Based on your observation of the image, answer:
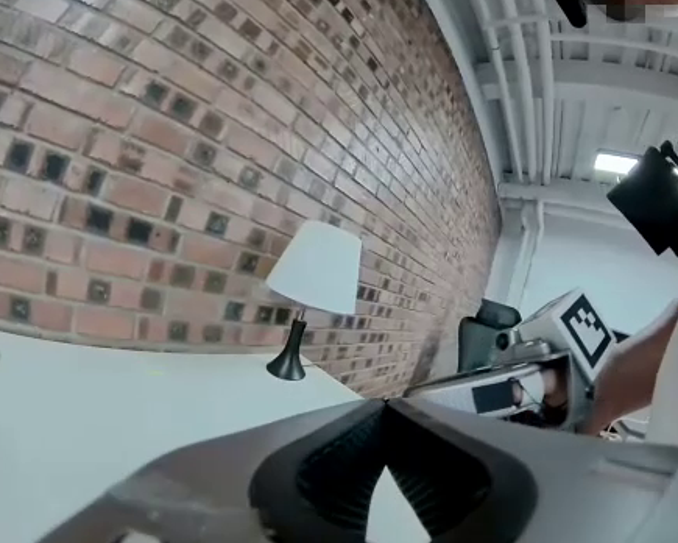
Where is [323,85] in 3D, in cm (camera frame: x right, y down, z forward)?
(-5.8, -50.5, 55.0)

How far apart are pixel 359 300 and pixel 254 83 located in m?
0.724

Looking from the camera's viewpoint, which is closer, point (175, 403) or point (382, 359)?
point (175, 403)

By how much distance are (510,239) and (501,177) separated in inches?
32.92

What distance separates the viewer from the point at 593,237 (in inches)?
68.54

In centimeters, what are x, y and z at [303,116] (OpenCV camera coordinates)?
(-10.1, -39.2, 54.2)

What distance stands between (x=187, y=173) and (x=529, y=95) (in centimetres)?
179.2

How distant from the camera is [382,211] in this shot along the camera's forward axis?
2.759 ft

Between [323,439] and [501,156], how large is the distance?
9.343 feet

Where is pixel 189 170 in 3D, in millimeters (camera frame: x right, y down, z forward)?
(-297, -194, 415)

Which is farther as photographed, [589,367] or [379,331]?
[379,331]

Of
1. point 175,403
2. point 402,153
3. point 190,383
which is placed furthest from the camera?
point 402,153

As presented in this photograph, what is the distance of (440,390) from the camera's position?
0.148 metres

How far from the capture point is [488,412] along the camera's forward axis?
0.433 ft

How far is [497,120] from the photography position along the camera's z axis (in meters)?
1.595

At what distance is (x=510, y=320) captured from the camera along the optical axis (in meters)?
1.217

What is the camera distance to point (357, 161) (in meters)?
0.703

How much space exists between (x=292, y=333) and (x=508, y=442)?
1.748ft

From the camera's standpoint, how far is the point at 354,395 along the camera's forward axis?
0.534 meters

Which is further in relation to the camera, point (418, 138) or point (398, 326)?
point (398, 326)

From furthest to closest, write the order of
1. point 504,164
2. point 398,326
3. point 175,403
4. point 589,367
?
point 504,164
point 398,326
point 175,403
point 589,367

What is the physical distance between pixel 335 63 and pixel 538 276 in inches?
109.25

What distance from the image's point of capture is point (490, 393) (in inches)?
5.36
